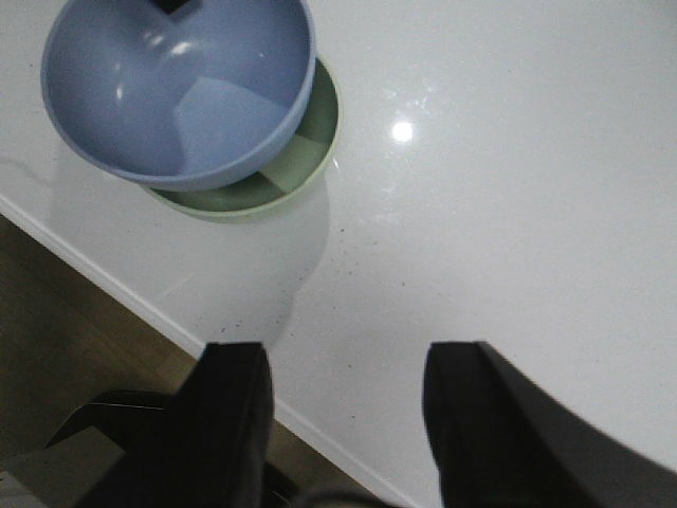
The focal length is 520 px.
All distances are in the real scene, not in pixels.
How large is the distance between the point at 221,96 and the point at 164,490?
32.0 cm

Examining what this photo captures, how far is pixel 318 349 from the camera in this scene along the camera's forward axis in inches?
12.73

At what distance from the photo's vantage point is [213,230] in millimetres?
349

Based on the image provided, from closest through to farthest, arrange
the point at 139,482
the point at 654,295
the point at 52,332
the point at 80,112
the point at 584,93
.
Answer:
1. the point at 139,482
2. the point at 80,112
3. the point at 654,295
4. the point at 584,93
5. the point at 52,332

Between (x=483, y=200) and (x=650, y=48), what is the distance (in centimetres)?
18.9

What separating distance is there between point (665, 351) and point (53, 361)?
1.10m

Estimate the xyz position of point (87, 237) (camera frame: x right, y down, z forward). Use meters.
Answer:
(-0.165, -0.003, 0.348)

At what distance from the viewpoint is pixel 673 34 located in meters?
0.41

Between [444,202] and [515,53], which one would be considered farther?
[515,53]

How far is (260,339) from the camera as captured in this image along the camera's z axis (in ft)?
1.07

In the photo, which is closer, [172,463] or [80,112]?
[172,463]

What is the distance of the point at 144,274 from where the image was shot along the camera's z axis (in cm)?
33.9

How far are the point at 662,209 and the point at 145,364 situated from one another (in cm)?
98.0

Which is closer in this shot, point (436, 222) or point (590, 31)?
point (436, 222)

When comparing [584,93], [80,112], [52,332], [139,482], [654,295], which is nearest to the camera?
[139,482]

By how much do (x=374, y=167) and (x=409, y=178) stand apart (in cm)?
2.6

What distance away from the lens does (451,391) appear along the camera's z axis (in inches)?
3.64

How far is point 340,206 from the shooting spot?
0.35 metres

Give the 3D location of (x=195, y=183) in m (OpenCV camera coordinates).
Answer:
(-0.071, -0.030, 0.266)

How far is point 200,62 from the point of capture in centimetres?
34.3

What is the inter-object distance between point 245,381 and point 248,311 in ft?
0.80

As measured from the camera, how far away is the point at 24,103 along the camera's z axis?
0.38 metres

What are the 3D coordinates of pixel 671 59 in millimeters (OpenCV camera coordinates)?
(255, -138, 399)
